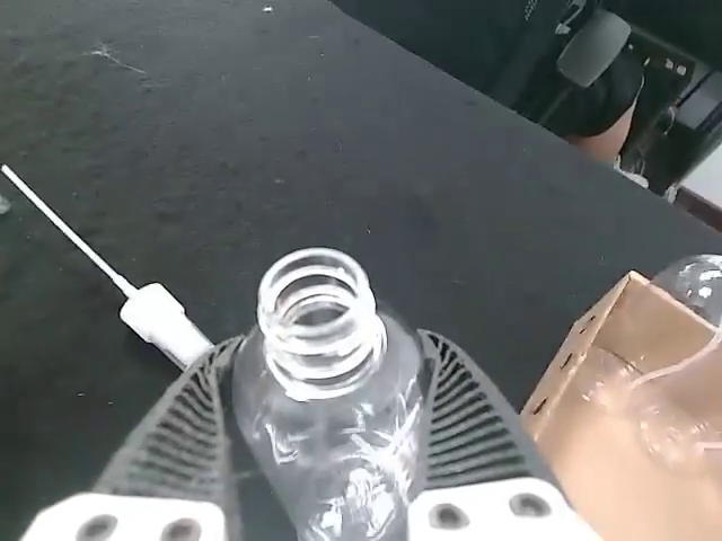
### How far is point (601, 433) from me, looking through this camera?
26.4 centimetres

### the depth at point (184, 339)?
23.3 centimetres

### Please report the distance between the lens and point (652, 318).
28.1 centimetres

### From this vantage point, how far off is point (102, 405)?
21.9 centimetres

